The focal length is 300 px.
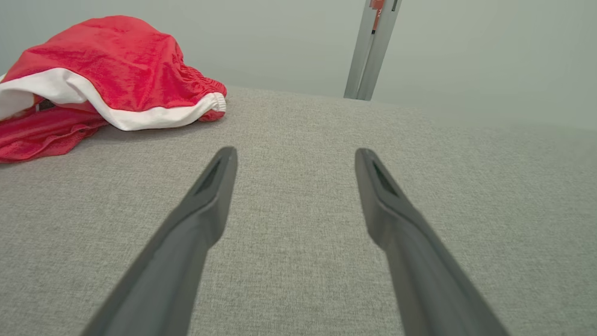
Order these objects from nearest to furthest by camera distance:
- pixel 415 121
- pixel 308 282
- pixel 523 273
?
1. pixel 308 282
2. pixel 523 273
3. pixel 415 121

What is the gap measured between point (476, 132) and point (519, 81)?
0.51 m

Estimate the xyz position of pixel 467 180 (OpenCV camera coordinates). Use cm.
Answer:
(17.7, 1.3, 31.3)

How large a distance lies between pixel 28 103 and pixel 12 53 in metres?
0.64

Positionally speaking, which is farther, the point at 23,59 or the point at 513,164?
the point at 513,164

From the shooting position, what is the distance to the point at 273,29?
646 millimetres

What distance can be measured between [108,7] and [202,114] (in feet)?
1.67

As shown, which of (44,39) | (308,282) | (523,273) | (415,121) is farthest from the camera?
(44,39)

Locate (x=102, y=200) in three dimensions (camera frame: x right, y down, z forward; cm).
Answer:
(-15.9, 2.6, 23.2)

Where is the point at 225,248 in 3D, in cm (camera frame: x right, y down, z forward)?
(-5.2, 5.8, 21.5)

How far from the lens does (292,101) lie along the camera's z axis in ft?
1.39

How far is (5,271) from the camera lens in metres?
0.18

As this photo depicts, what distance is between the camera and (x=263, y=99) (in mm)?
418

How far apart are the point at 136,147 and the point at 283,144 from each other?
0.15 metres

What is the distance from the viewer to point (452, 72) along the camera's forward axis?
736 millimetres

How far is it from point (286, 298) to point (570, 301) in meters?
0.21

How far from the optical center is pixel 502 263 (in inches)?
9.41

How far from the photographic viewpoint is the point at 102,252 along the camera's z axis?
7.86 inches

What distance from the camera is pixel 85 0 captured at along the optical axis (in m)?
0.58

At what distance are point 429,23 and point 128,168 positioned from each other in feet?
2.27

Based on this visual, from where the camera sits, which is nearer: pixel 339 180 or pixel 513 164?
pixel 339 180

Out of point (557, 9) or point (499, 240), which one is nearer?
point (499, 240)

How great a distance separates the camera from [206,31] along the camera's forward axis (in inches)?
25.15
